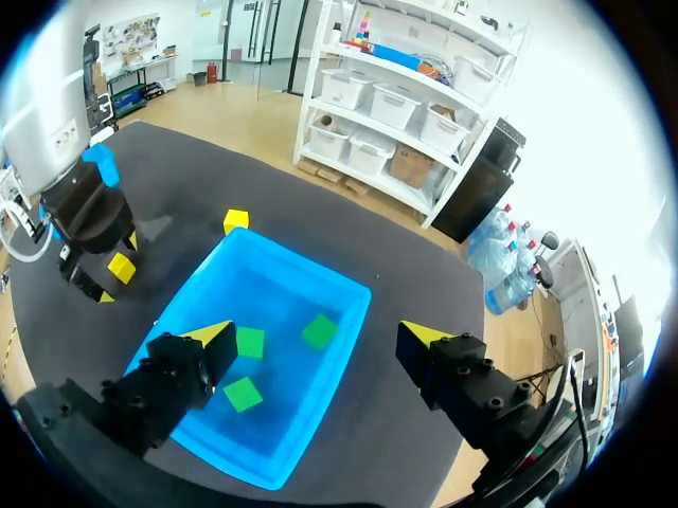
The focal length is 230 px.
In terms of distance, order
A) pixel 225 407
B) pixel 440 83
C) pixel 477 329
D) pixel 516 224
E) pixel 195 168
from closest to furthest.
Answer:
pixel 225 407
pixel 477 329
pixel 195 168
pixel 440 83
pixel 516 224

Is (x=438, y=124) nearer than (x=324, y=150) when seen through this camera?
Yes

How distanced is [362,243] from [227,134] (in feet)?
6.72

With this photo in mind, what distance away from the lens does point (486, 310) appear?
1.17 meters

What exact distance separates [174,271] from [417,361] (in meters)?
0.31

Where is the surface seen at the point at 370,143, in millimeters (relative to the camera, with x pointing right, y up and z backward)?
(295, 681, -1343)

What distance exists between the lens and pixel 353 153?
1409 mm

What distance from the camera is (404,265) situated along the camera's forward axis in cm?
35.3

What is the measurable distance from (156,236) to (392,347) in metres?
0.39

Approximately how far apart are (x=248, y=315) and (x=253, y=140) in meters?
1.96

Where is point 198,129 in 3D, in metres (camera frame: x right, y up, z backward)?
(-1.303, 1.210, -1.807)

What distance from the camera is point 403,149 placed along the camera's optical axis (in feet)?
4.39

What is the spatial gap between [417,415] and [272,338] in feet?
0.72

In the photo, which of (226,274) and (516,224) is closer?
(226,274)

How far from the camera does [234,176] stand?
40.2cm

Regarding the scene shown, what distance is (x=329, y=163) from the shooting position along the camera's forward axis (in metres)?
1.53

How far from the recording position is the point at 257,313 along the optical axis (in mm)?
255

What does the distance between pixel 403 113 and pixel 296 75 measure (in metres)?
2.44

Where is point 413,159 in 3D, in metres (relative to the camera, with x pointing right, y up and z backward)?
(0.595, 0.591, -1.346)

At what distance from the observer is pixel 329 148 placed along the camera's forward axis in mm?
1466

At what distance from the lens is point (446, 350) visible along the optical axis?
0.07 m

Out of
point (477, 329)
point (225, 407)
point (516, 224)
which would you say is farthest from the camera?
point (516, 224)

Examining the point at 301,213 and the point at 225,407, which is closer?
the point at 225,407
